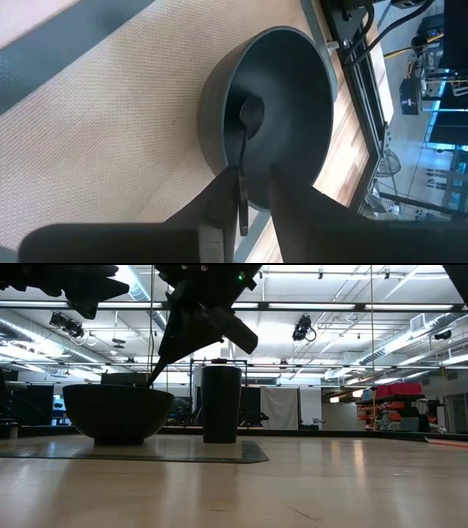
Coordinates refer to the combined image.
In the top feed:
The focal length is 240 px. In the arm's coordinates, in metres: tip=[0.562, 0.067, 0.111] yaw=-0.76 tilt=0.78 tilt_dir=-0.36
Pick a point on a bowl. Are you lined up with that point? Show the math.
Bowl: pixel (284, 87)
Spot straight below the gripper: (150, 146)
Offset right in the picture ~ 0.132 m
Offset up in the picture ~ 0.055 m
Picture right, in the arm's axes = (cos(yaw), sin(yaw)) = (cos(-0.76), sin(-0.76)) = (0.725, -0.689)
Picture up, in the arm's axes = (-sin(yaw), cos(yaw)) = (0.689, 0.725)
Move = offset right * picture right + offset up * picture up = 0.132 * (0.725, -0.689) + 0.055 * (0.689, 0.725) = (0.134, -0.051) m
New position = tip + move = (0.562, 0.067) + (0.134, -0.051) = (0.696, 0.016) m
Distance to move = sqrt(0.134**2 + (-0.051)**2) = 0.143 m
Lined up (within 0.02 m)? 0.143 >= 0.02, so no
